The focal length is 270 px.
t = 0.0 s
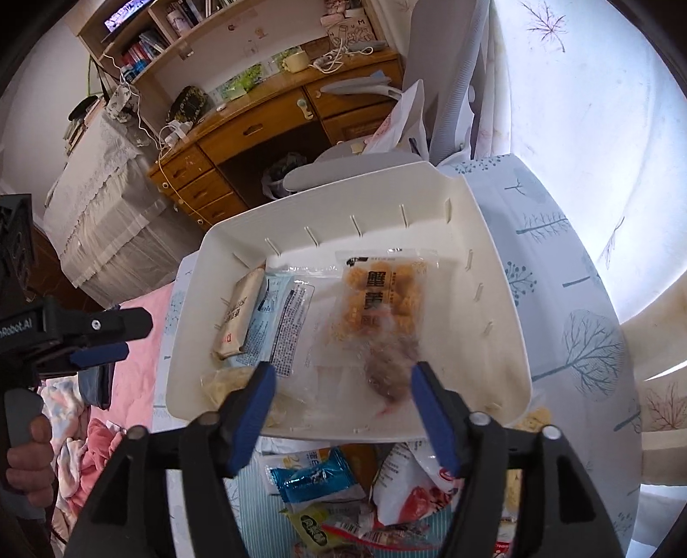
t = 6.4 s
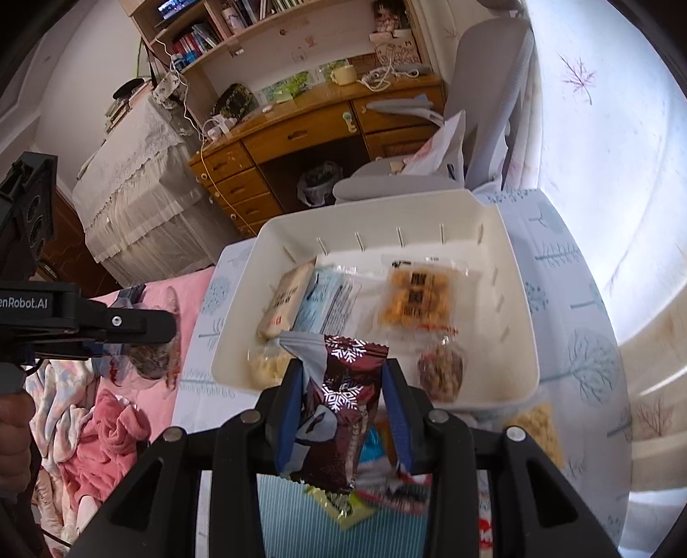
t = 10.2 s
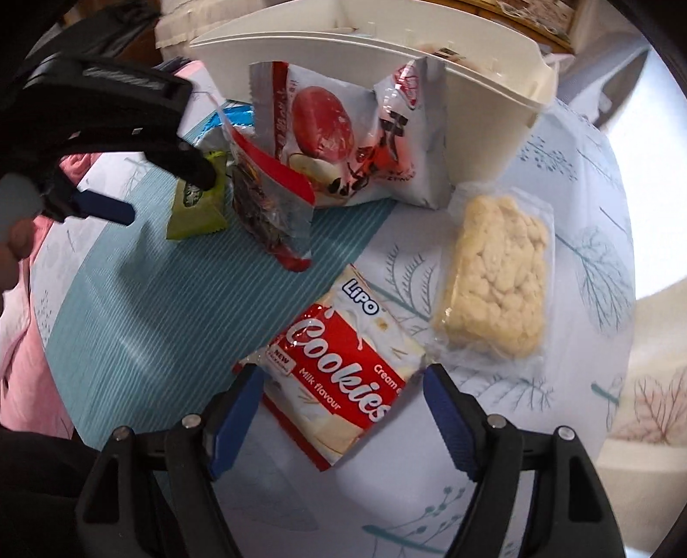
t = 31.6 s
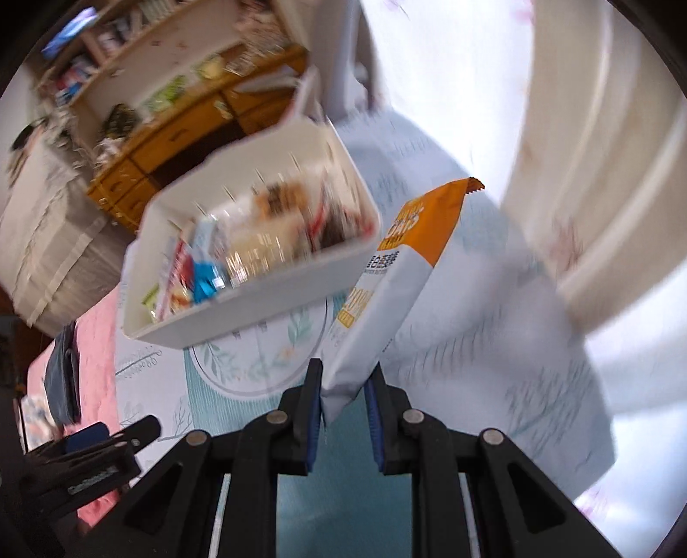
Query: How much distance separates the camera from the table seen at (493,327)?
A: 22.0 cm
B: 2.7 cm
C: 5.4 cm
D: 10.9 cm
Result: A
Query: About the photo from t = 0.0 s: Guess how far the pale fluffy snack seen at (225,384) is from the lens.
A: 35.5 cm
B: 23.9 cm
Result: B
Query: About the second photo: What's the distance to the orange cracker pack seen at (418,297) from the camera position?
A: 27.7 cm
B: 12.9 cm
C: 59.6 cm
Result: A
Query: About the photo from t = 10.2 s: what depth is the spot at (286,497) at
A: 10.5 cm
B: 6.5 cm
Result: A
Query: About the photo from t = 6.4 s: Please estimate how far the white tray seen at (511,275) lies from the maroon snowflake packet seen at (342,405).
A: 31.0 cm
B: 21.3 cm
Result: B
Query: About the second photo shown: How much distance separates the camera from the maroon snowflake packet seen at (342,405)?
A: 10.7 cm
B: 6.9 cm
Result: A
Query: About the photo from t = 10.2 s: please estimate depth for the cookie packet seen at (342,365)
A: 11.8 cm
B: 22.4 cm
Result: A
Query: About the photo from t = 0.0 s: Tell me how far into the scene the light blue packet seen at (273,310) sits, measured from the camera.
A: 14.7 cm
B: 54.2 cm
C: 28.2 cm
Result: C
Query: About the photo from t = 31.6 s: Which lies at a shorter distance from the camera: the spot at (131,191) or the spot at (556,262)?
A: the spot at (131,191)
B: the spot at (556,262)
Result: B
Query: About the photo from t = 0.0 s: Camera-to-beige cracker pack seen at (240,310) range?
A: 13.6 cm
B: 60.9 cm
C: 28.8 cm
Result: C
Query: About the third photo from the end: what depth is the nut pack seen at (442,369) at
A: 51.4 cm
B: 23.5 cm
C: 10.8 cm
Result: B
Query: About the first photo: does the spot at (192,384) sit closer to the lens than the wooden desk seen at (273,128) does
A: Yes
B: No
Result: A
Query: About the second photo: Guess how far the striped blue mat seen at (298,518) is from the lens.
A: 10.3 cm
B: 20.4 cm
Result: B
